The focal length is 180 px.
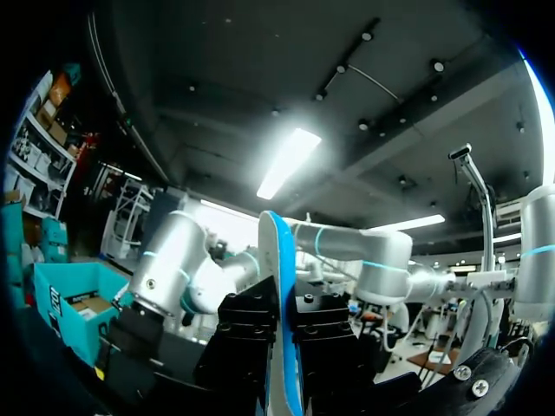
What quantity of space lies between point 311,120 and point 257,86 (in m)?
0.787

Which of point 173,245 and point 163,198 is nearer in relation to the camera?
point 173,245

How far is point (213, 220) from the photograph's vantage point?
510.0cm

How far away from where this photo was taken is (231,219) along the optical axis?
5.214 metres

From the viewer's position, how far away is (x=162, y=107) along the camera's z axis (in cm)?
212.3

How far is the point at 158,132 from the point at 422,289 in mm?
4069

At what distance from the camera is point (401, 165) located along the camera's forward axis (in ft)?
7.182

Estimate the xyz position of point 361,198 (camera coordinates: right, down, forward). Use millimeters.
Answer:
(1479, -266, 3248)

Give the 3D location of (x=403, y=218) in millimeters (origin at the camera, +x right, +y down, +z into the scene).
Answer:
(2693, 131, 3460)

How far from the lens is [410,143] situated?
58.15 inches

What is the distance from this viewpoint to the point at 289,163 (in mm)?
2665

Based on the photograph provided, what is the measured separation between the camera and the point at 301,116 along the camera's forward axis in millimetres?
2026

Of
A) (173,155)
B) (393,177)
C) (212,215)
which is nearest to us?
(393,177)

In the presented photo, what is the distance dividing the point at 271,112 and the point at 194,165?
2500 mm

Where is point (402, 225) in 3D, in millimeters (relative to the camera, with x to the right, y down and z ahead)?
(2603, 279, 3372)

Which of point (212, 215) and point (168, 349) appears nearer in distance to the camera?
point (168, 349)

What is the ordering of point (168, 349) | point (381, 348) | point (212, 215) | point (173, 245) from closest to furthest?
point (173, 245) → point (168, 349) → point (381, 348) → point (212, 215)

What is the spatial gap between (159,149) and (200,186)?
175.8cm

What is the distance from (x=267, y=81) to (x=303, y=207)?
301.6 cm

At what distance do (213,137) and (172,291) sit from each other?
3010 mm

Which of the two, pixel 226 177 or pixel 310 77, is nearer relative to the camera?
pixel 310 77

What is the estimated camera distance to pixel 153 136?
2.747m

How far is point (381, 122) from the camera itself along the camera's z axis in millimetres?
1711
